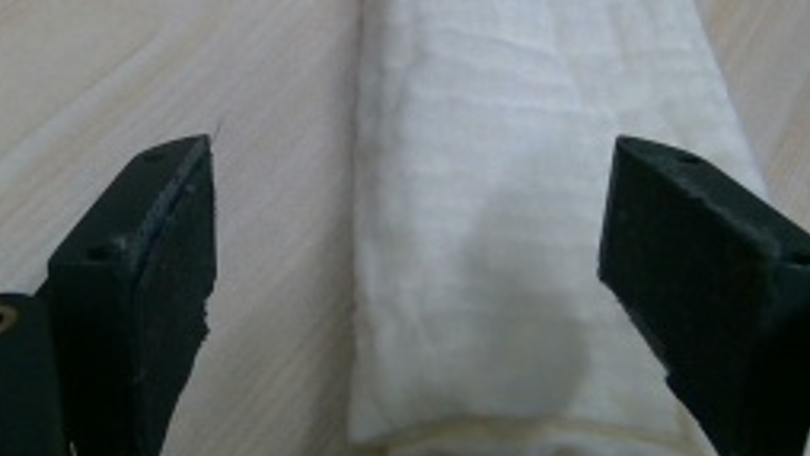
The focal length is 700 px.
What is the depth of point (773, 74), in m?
0.167
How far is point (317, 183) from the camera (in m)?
0.142
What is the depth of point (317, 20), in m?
0.161
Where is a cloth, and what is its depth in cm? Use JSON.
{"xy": [502, 81], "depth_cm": 15.7}
